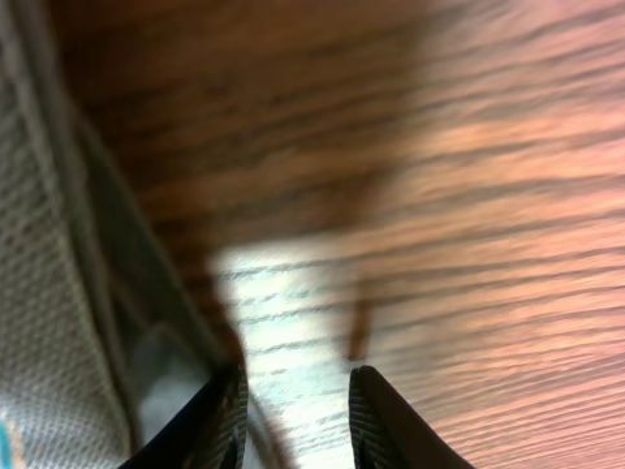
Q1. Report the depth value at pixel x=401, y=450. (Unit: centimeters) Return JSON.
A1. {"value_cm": 5.9}

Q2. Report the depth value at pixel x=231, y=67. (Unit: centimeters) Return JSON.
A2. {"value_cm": 6.1}

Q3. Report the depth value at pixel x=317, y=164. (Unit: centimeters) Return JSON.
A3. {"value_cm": 7.2}

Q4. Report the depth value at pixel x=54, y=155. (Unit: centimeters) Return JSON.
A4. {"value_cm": 6.6}

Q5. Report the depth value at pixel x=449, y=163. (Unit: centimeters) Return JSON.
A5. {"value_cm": 7.6}

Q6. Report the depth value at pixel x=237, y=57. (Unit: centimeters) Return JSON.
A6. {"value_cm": 6.1}

